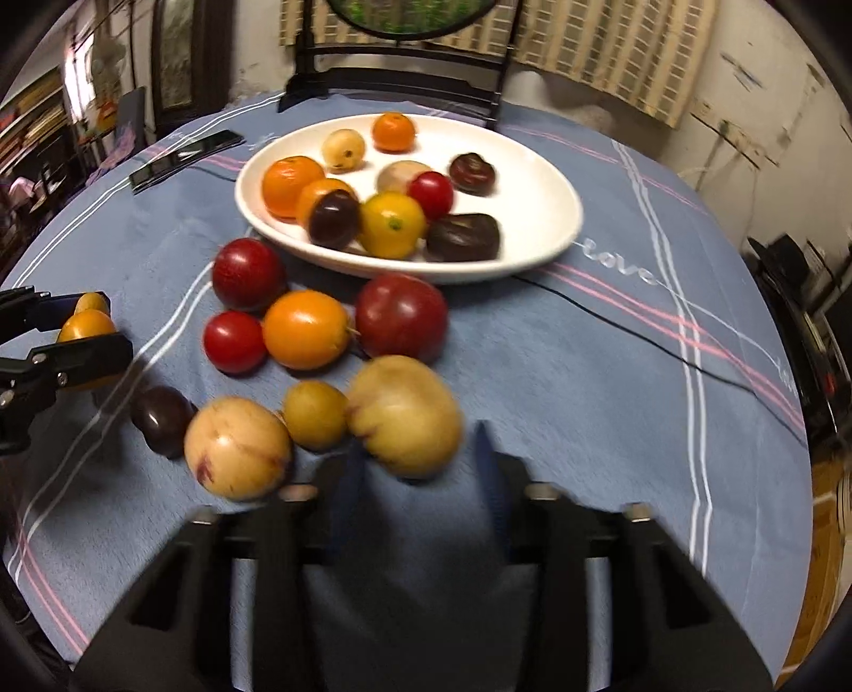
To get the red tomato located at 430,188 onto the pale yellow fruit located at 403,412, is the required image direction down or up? down
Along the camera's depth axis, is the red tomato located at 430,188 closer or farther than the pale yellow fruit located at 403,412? farther
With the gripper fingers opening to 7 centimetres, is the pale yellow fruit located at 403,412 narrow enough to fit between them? Yep
